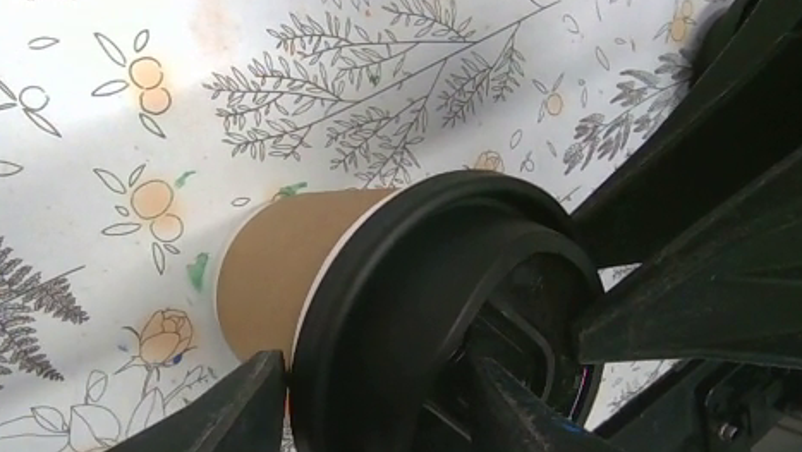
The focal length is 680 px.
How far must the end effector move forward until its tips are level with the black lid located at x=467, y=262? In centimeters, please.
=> 0.8 cm
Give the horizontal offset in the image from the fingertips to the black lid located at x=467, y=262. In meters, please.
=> 0.019 m to the right
